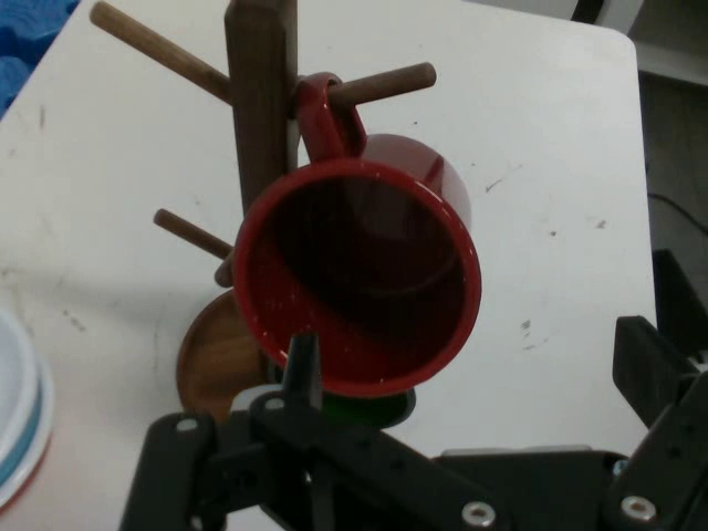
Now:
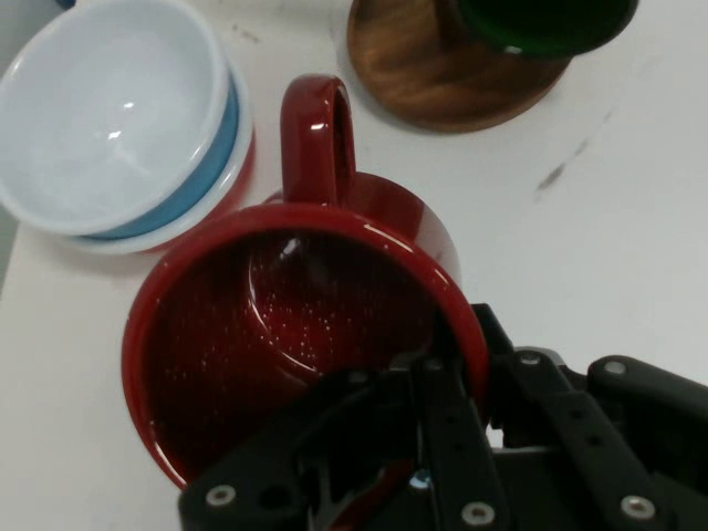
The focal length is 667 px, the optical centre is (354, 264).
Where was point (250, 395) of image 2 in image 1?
out of view
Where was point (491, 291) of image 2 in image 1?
out of view
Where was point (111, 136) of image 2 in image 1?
out of view
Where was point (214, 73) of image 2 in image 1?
[23, 392]
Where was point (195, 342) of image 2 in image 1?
out of view
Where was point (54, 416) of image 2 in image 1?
out of view
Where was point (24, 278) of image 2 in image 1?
out of view
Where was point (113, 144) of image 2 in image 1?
out of view
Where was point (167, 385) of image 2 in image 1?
out of view
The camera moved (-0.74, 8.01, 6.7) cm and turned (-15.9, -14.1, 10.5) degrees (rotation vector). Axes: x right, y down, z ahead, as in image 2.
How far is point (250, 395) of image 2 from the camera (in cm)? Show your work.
In image 1: out of view, so can't triangulate
Depth by eye ≈ 21.5 cm
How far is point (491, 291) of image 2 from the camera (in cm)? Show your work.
In image 1: out of view, so can't triangulate
Depth by eye ≈ 37.2 cm
